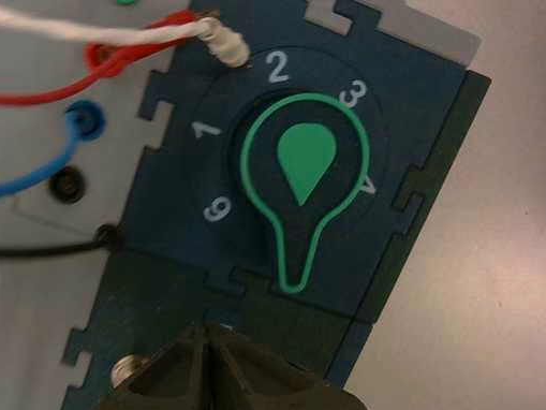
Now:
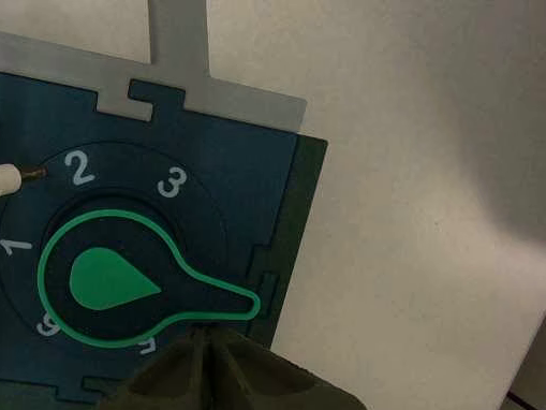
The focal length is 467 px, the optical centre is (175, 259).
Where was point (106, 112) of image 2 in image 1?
[311, 21]
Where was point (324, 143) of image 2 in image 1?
[488, 81]
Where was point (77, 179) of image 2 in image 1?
[273, 77]
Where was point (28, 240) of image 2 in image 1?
[219, 126]
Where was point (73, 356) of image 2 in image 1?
[228, 245]
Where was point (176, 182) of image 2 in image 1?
[356, 95]
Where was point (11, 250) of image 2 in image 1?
[200, 133]
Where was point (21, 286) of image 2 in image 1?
[201, 168]
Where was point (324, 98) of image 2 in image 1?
hidden
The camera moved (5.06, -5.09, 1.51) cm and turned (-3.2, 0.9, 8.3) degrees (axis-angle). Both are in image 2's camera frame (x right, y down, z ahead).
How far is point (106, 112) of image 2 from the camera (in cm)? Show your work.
Same point in image 1: (311, 21)
Lens distortion: small
With the camera's turn undone = (311, 21) rotated by (3.2, -0.9, -8.3) degrees = (269, -29)
Shift in x = 269 - 106 = 163 px
Pixels from centre = 269 - 175 = 94 px
Depth = (focal length * move right - pixels from centre * move ahead) / shift = (467 * 5.06 - 94 * 1.51) / 163 = (2363.02 - 141.94) / 163 = 2221.08 / 163 = 13.6 cm
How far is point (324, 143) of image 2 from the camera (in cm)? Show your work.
Same point in image 1: (488, 81)
Lens distortion: small
With the camera's turn undone = (488, 81) rotated by (3.2, -0.9, -8.3) degrees = (454, 9)
Shift in y = 9 - 143 = -134 px
Pixels from centre = 9 - 259 = -250 px
Depth = (focal length * move down - pixels from centre * move ahead) / shift = (467 * (-5.09) - (-250) * 1.51) / (-134) = (-2377.03 - (-377.5)) / (-134) = -1999.53 / (-134) = 14.9 cm
